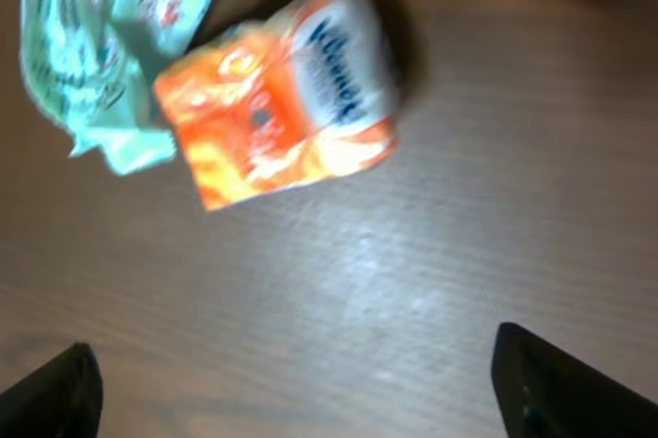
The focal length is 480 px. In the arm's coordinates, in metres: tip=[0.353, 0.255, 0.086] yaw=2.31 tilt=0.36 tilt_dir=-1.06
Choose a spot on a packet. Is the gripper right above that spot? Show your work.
Packet: pixel (278, 98)
Where the gripper would land: (372, 212)
Offset right in the image ≈ -0.025 m
Offset up in the image ≈ 0.044 m
Image right, in the arm's axes = (cos(yaw), sin(yaw)) = (cos(2.31), sin(2.31)) = (-0.674, 0.739)
Image up, in the arm's axes = (-sin(yaw), cos(yaw)) = (-0.739, -0.674)
Move = offset right × image right + offset up × image up = -0.025 × (-0.674, 0.739) + 0.044 × (-0.739, -0.674) = (-0.016, -0.048) m
Goal = tip + move = (0.353, 0.255) + (-0.016, -0.048) = (0.337, 0.207) m
Distance to move = √((-0.016)² + (-0.048)²) = 0.051 m
Lined up (within 0.02 m)? 0.051 ≥ 0.02, so no
